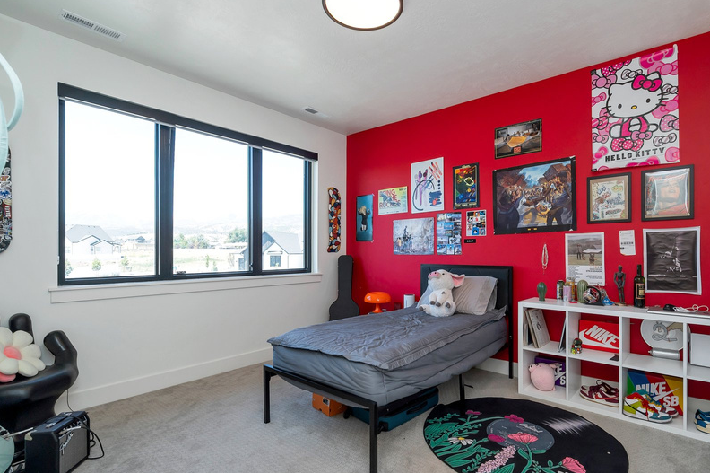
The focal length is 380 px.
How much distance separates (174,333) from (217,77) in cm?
237

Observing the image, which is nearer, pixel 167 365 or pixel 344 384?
pixel 344 384

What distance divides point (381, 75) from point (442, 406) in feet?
9.41

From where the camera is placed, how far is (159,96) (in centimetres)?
359

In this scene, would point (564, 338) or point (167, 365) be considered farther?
point (167, 365)

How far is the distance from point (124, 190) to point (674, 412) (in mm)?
4601

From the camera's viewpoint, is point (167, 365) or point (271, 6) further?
point (167, 365)

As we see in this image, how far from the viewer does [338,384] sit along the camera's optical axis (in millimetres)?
2309

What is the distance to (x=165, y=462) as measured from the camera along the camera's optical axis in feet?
7.47

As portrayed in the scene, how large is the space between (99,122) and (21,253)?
46.3 inches

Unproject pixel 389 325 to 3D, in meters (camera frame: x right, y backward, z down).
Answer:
(0.29, -3.01, 0.72)

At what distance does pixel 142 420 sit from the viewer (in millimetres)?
2846

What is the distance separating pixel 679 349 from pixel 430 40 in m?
2.93

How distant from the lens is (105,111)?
11.2 feet

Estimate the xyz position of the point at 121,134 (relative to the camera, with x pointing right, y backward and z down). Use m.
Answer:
(-1.96, -3.49, -0.86)

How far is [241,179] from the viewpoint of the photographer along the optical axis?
425 centimetres

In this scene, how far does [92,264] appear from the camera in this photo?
10.9 feet

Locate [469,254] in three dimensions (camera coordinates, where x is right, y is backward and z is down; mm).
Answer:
(1234, -3921, 193)

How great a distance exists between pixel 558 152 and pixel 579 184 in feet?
1.16

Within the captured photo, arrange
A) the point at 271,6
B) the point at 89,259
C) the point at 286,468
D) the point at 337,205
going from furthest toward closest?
the point at 337,205, the point at 89,259, the point at 271,6, the point at 286,468

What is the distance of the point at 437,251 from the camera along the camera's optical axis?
13.8 ft

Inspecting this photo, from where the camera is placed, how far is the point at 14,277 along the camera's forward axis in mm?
2910

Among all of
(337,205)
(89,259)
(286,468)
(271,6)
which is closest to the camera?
(286,468)
